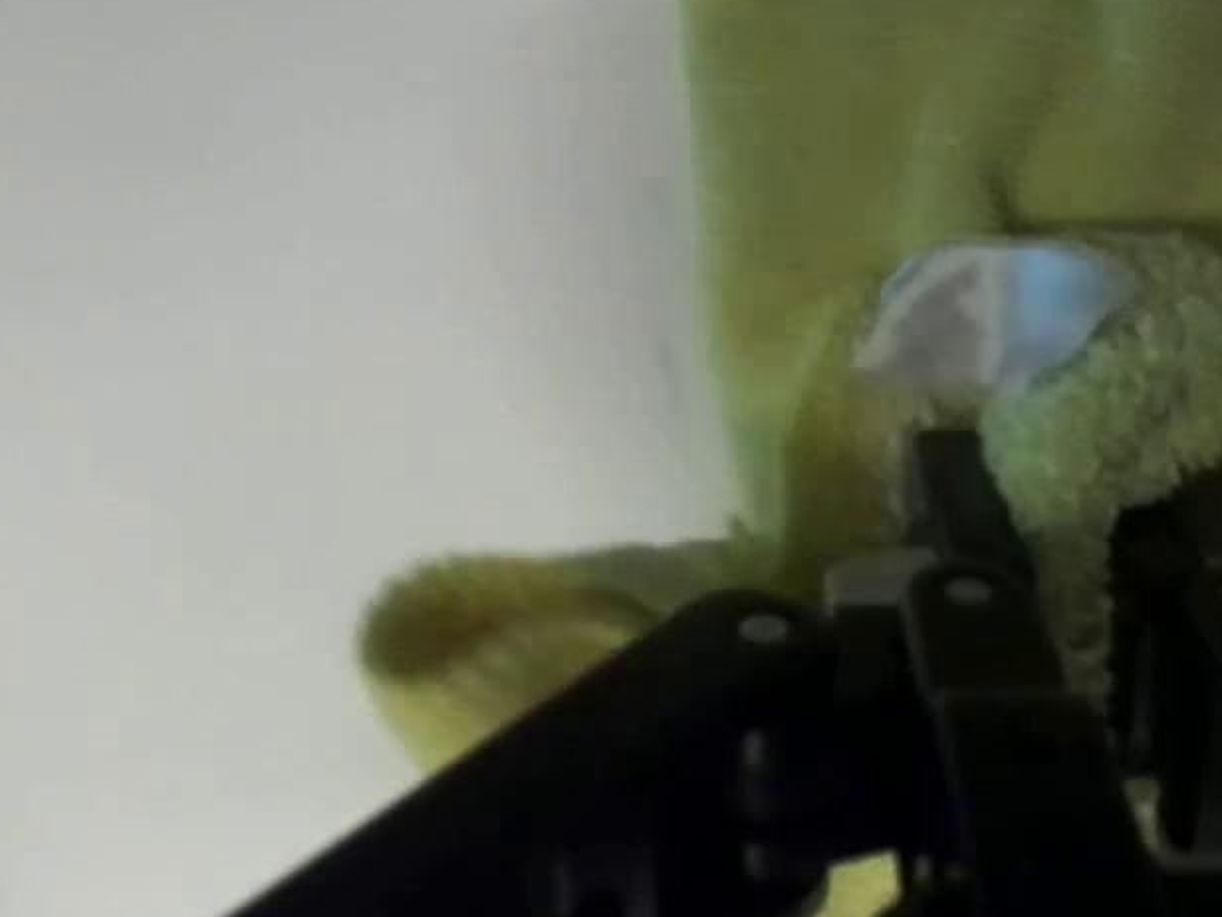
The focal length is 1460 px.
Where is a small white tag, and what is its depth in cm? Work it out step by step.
Position in the image: (996, 306)
Opposite edges: (875, 320), (1103, 320)
Span in pixels = 1103 − 875 = 228 px
Real span ≈ 2.4 cm
Distance = focal length × real span ÷ span in pixels = 1460 × 2.4 ÷ 228 = 15.4 cm
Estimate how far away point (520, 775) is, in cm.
10.1
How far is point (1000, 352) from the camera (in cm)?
15.2
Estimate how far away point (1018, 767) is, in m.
0.096
